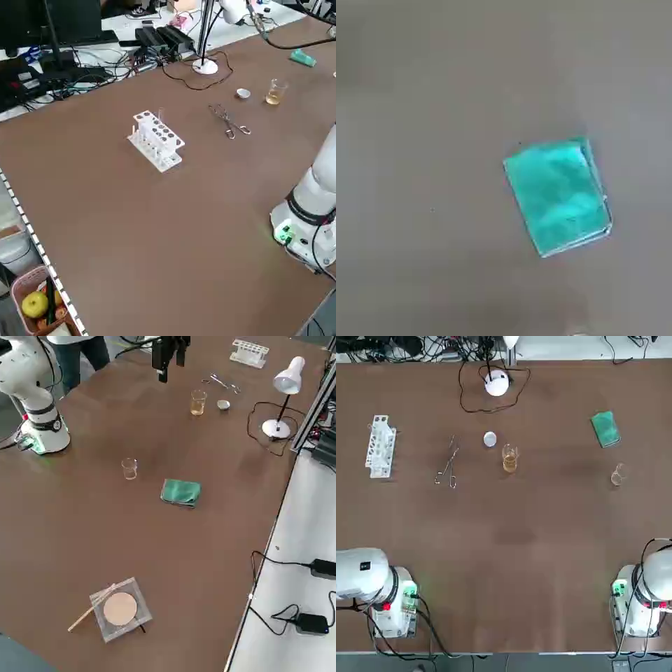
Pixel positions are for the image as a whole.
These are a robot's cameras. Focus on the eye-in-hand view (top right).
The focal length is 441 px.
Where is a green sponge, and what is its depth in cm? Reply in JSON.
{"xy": [557, 197], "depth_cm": 60.3}
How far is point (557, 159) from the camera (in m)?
0.590
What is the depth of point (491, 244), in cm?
62.8
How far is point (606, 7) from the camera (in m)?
0.588
